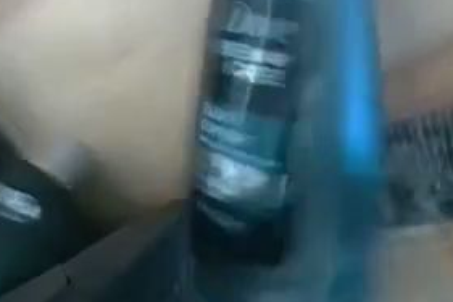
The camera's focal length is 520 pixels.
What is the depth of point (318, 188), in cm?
10.0
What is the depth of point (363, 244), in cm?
10.6
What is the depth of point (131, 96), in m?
0.137
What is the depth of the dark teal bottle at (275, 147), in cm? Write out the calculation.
True size ≈ 3.7 cm
Edges: (196, 138), (383, 160)
Size in pixels = sqrt((383 - 196)^2 + (160 - 138)^2) = 188 px
Distance from the camera = focal length * true size / size in pixels = 520 * 3.7 / 188 = 10.2 cm
